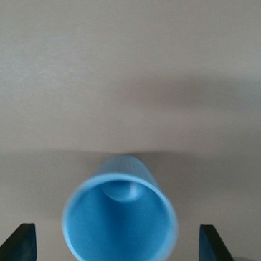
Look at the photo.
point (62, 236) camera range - 31.7 cm
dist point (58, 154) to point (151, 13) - 17.3 cm
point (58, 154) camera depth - 29.9 cm
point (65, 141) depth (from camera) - 29.6 cm
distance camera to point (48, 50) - 27.9 cm
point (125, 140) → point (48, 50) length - 11.9 cm
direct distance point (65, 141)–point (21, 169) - 5.9 cm
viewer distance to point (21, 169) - 30.2 cm
